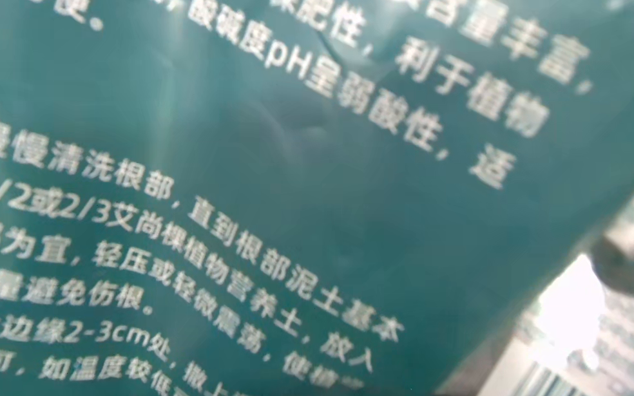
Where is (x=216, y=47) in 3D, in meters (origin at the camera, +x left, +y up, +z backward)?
(0.019, 0.026, -0.079)

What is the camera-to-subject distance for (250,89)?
0.08 metres

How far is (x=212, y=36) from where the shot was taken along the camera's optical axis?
0.08m

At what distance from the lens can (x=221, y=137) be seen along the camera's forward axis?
8.6cm

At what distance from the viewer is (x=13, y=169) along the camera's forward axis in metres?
0.08

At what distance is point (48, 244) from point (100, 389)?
0.03m

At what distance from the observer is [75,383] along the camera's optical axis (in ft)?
0.31

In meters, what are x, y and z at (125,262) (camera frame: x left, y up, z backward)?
(0.043, -0.013, -0.093)

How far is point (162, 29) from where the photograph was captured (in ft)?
0.26

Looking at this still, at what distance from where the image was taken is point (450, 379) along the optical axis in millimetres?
101

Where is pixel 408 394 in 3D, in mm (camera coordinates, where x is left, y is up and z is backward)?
(-20, -40, -97)

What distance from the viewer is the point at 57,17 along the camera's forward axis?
74mm

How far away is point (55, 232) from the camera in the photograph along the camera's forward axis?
86mm
